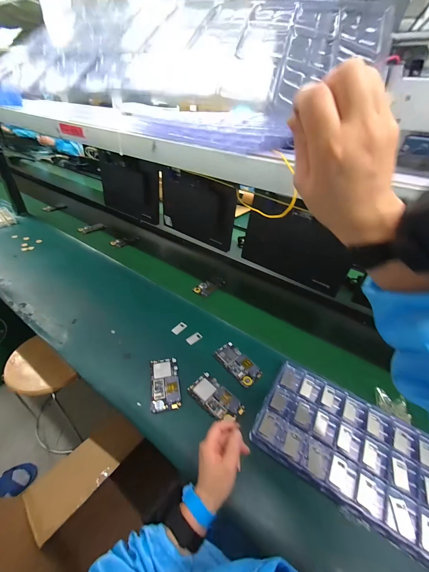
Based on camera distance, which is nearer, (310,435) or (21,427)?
(310,435)

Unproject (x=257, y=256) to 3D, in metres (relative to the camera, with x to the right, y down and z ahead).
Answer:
(0.169, -0.116, 0.926)

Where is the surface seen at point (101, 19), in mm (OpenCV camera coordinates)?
(-499, -1177, 1029)

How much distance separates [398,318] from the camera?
0.654 feet

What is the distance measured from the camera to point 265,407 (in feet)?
1.69

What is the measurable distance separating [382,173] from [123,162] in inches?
43.75

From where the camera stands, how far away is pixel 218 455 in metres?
0.38

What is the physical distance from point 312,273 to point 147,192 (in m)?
0.78

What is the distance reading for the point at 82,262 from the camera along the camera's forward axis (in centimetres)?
87.9

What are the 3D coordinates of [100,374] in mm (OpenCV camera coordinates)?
(-275, 214, 563)

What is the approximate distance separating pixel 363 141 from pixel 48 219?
1443mm

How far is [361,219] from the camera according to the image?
18.8 centimetres

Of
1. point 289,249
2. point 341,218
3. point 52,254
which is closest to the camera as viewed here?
point 341,218

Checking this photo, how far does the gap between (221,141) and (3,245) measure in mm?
1042

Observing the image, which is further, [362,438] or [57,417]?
[57,417]

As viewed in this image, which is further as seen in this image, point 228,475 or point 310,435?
point 310,435

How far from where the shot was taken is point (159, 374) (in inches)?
22.54

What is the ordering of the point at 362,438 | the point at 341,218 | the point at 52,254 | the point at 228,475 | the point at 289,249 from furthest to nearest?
1. the point at 52,254
2. the point at 289,249
3. the point at 362,438
4. the point at 228,475
5. the point at 341,218

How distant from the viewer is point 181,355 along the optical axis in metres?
0.62

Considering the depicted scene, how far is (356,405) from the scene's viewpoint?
527 millimetres

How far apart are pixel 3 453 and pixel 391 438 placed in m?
1.37

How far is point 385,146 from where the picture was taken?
0.537 feet

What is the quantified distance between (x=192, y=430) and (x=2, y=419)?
1019 millimetres
